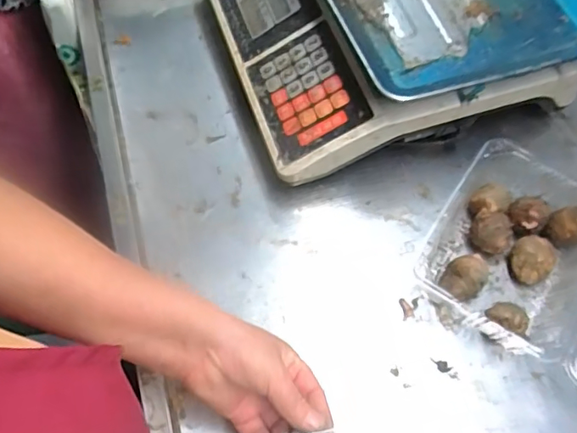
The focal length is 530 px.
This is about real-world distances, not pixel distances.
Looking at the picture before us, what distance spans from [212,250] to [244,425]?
16.0cm

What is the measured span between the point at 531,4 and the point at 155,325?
43.8cm

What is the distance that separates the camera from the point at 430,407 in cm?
42.6

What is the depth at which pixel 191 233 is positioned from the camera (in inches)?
19.59

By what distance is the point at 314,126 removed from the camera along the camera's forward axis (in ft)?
1.586

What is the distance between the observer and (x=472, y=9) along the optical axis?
49.1cm

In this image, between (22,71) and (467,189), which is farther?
(22,71)

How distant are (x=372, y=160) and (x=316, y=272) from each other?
132 millimetres

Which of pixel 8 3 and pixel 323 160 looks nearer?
pixel 323 160

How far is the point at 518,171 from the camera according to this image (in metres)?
0.507

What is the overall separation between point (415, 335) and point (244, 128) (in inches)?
10.37

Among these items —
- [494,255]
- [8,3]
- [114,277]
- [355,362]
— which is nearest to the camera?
[114,277]

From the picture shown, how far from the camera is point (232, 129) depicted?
547mm

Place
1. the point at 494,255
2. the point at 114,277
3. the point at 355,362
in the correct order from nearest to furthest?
the point at 114,277, the point at 355,362, the point at 494,255

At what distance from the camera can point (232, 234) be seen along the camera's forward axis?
0.494 metres

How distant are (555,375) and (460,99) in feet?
0.809

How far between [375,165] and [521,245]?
155 mm

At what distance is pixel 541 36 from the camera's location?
18.81 inches

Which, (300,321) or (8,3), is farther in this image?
(8,3)

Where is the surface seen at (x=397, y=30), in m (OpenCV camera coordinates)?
(0.099, -0.169, 0.482)

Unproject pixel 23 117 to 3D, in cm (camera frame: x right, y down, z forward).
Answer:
(-38.6, -14.4, 77.3)

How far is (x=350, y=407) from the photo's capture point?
0.425 meters

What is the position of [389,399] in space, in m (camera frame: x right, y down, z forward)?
(0.082, 0.147, 0.427)
